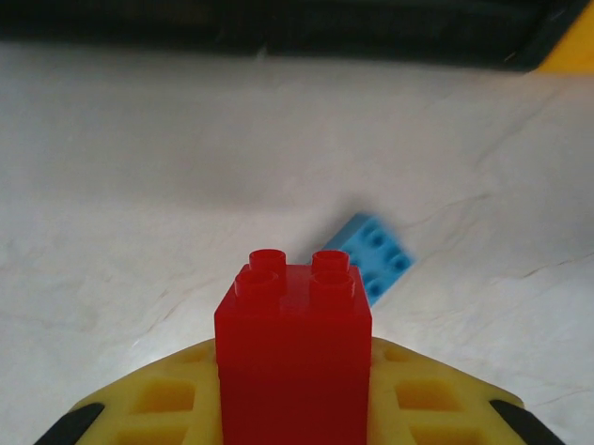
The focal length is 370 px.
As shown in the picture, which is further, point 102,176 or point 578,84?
point 578,84

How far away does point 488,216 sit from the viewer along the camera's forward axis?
200 millimetres

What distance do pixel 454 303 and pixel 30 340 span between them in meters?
0.211

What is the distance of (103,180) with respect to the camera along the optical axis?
16.2 cm

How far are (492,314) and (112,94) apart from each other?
0.736 feet

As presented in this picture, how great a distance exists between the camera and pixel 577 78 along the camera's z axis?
201 millimetres

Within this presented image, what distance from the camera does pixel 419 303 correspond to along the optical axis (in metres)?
0.198

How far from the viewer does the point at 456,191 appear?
7.68 inches

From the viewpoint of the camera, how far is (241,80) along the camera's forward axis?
168 mm

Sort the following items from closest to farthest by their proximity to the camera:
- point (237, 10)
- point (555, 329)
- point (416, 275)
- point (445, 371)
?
point (445, 371) < point (237, 10) < point (416, 275) < point (555, 329)

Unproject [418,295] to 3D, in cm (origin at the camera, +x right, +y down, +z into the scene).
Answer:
(6.5, 3.9, 19.8)

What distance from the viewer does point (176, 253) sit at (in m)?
0.172

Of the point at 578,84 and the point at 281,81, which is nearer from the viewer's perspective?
the point at 281,81

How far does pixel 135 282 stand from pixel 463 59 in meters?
0.173

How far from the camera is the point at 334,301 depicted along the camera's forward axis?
0.074 metres

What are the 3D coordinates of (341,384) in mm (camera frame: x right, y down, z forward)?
(9, 31, 71)

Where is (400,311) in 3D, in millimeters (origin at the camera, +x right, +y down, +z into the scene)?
(55, 47, 197)

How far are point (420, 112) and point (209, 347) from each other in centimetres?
15.7

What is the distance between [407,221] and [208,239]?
101 mm

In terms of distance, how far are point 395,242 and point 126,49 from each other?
147 mm

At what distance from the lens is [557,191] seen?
207 millimetres

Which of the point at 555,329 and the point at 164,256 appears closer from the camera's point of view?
the point at 164,256

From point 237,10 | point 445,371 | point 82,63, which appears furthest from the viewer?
point 82,63
